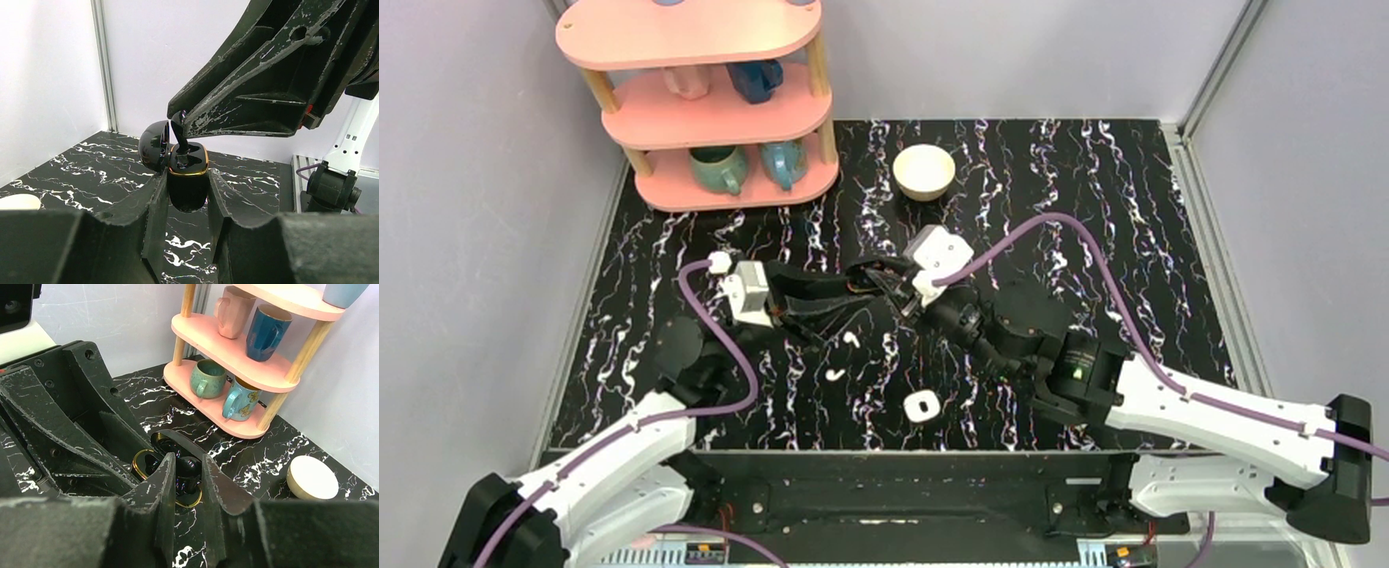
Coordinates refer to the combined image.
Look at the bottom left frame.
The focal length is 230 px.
Straight-line range from the fingertips to the black earbud at pixel [189, 472]: 0.9 centimetres.
